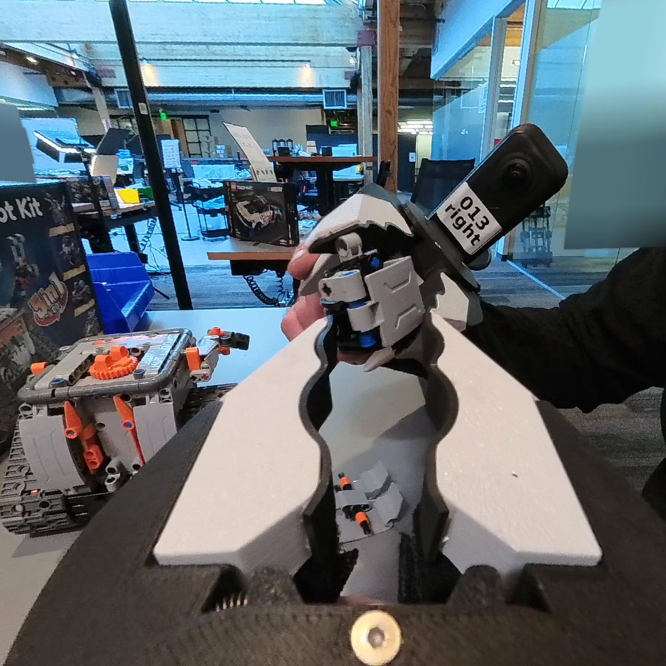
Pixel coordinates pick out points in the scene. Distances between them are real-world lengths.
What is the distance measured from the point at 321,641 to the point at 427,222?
246mm

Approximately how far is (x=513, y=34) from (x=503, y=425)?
223.06 inches

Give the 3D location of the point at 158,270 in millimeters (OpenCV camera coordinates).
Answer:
(-1550, -538, 3927)

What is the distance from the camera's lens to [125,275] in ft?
2.484

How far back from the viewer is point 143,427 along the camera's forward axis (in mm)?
274

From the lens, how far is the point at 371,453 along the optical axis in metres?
0.360

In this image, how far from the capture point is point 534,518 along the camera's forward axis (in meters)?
0.062

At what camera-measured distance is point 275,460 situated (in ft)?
0.257

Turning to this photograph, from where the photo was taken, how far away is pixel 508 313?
41.7 centimetres

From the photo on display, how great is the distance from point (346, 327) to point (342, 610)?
0.098 m

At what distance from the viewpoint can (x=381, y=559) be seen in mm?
257

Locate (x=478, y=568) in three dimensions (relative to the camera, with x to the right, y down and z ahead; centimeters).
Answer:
(2.2, 3.5, 5.5)

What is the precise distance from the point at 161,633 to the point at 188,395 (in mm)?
283

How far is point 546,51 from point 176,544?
489.5cm

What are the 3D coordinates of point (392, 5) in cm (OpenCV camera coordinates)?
(53.0, -268.2, 348.3)

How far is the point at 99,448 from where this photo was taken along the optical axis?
0.294 metres

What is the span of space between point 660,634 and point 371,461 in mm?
313

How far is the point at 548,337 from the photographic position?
1.330 ft
